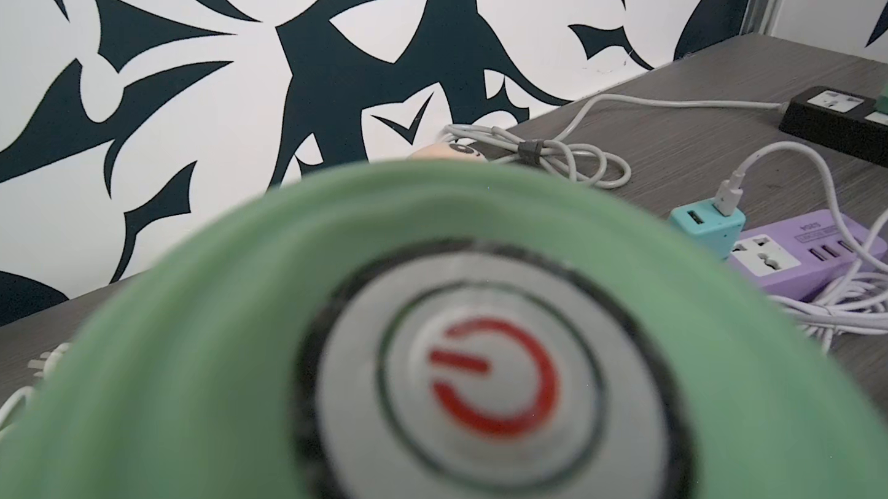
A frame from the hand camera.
Operator: Compared to 1.8 in, is the purple power strip seen at (789, 255) wider? Yes or no?
Robot: yes
Operator: distance from camera to the mint green grinder? Report lengths in inches. No need to be exact. Use a full sentence.
Robot: Along the camera's viewing axis, the mint green grinder is 4 in out.
Operator: Checking: how far is the black power strip seen at (834, 117) from my camera right now? Report lengths in inches. No need to be exact. Use a full sentence.
Robot: The depth of the black power strip seen at (834, 117) is 16 in.
